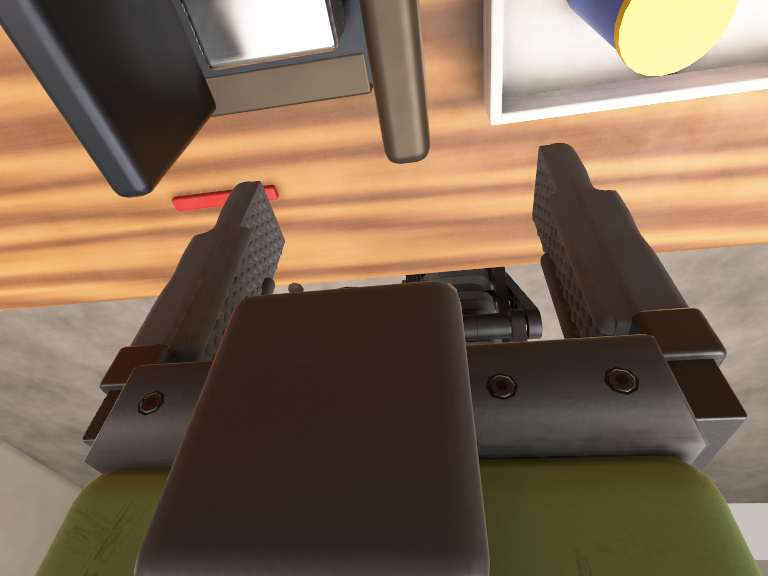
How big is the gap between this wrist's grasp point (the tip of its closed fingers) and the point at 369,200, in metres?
0.36

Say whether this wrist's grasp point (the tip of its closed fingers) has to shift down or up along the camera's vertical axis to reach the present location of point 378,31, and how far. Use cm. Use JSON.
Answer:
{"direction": "up", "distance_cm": 7.9}

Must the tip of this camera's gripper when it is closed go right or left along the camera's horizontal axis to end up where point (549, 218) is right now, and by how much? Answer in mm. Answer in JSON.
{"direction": "right", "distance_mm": 45}

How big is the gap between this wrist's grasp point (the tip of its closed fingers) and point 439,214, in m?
0.37

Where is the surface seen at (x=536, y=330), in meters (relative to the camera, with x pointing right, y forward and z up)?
(0.247, 0.699, -0.069)

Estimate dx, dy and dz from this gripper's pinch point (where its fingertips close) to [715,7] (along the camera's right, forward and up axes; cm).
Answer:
(17.7, 8.2, 12.2)

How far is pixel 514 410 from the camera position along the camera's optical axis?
65mm

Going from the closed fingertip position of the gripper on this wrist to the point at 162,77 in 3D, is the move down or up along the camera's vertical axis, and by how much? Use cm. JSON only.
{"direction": "up", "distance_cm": 10.0}

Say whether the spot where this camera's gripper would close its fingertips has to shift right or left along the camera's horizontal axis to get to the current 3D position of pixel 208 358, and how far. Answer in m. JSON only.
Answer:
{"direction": "left", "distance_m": 0.050}

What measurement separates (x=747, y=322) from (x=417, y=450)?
229.9 cm

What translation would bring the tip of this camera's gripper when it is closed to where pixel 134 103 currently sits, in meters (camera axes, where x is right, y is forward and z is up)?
(-0.146, 0.089, 0.072)

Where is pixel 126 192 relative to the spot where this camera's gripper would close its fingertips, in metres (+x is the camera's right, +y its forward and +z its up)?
(-0.155, 0.095, 0.023)

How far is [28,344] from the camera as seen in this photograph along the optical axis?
2115 mm

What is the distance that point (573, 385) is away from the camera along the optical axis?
0.07 m

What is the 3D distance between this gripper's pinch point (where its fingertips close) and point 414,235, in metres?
0.39

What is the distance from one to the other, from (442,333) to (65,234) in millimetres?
675

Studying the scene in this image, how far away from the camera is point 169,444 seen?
0.231 ft

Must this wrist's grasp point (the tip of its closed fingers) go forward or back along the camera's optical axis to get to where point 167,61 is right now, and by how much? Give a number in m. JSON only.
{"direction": "forward", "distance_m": 0.123}

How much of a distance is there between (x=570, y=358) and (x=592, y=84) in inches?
16.12

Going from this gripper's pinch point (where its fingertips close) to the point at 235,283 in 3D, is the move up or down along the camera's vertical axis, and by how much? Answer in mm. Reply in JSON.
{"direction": "down", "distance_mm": 31}
